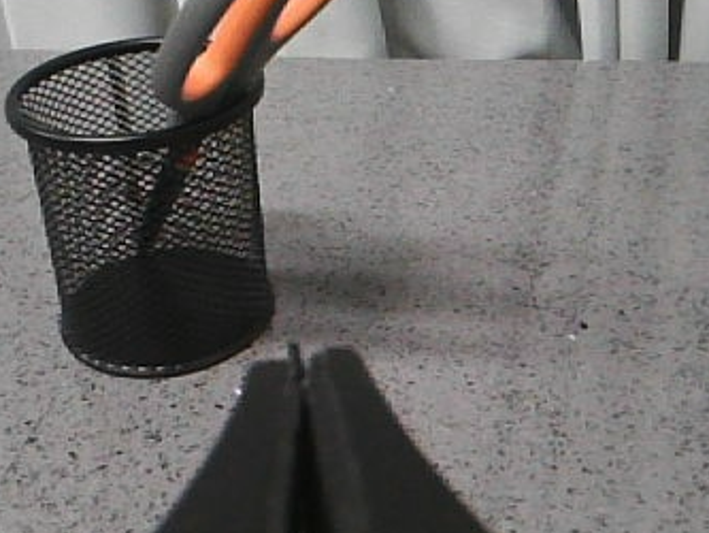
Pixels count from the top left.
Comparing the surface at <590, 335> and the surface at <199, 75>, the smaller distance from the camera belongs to the surface at <199, 75>.
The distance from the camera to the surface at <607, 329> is 38.4 cm.
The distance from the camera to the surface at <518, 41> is 64.2 cm.
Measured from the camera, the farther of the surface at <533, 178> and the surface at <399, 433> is the surface at <533, 178>.
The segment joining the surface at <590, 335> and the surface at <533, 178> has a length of 11.8 cm.
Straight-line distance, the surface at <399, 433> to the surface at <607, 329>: 30.2 cm.
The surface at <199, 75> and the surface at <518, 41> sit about 38.5 cm from each other.
